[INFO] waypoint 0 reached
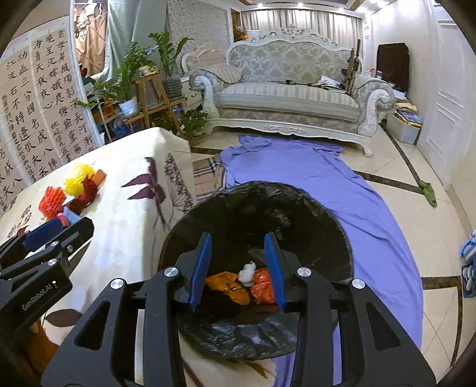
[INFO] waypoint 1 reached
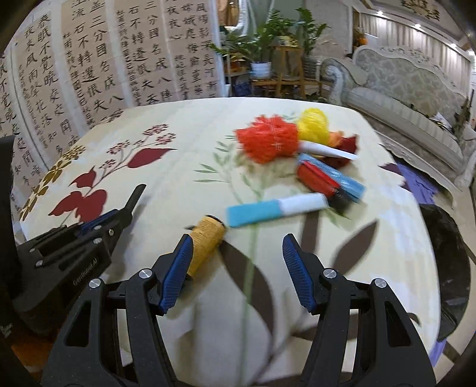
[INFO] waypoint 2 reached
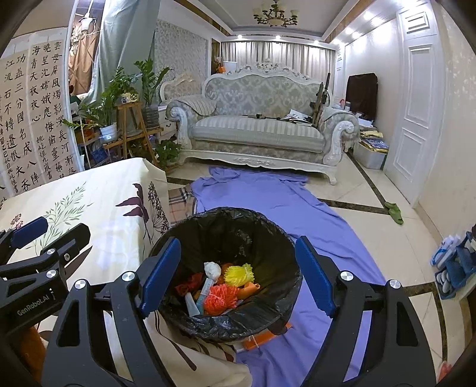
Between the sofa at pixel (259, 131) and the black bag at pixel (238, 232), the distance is 132.1 centimeters.
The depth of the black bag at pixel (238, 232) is 40.4 centimeters.
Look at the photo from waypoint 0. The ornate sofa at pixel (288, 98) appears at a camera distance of 131.8 centimeters.
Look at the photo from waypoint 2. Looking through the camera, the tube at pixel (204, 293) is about 34.6 centimeters away.
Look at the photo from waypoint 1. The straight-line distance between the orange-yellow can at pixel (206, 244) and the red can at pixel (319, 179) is 12.5 centimeters.
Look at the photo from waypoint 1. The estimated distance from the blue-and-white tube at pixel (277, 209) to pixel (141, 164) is 21.1 centimeters.
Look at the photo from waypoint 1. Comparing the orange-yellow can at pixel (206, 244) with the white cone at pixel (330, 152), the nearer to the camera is the orange-yellow can.
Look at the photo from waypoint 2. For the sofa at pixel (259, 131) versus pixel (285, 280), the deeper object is the sofa at pixel (259, 131).
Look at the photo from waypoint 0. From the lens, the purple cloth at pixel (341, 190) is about 105.6 centimeters away.
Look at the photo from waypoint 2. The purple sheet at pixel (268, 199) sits 139.0 centimeters from the camera.
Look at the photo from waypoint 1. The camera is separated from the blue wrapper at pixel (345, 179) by 17.5 centimeters.
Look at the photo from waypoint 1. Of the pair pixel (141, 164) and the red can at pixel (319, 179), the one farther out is pixel (141, 164).
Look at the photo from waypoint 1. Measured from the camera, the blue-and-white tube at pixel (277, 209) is 16.7 centimeters away.
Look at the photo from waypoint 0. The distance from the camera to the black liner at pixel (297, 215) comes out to 30.8 centimeters.
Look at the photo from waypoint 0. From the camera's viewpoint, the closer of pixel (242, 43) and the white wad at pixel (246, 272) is the white wad at pixel (246, 272).
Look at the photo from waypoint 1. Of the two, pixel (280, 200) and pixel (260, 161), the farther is pixel (260, 161).
